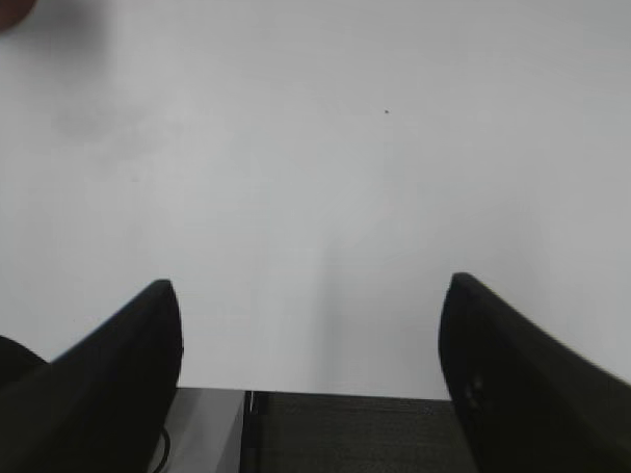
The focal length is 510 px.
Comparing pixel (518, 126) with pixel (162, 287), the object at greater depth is pixel (518, 126).
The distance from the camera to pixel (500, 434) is 0.09 meters.
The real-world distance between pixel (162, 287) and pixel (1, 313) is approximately 0.20 meters.
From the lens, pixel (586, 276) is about 0.27 meters away.
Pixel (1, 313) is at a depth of 0.26 meters.
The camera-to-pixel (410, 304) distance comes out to 0.27 meters.
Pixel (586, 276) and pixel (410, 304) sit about 0.09 meters from each other.
